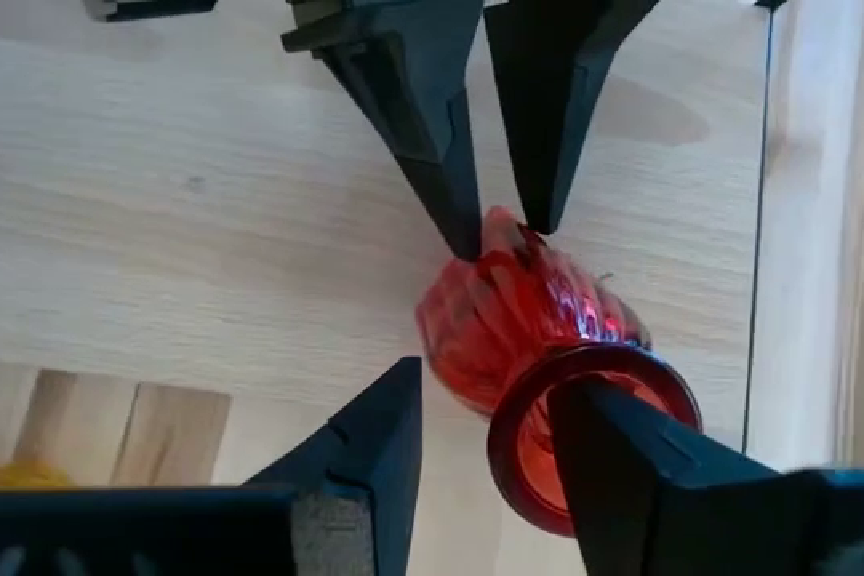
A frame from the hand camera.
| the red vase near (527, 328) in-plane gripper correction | 1.2 centimetres right / 0.0 centimetres up. |
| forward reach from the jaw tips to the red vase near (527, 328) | 2.4 centimetres. |
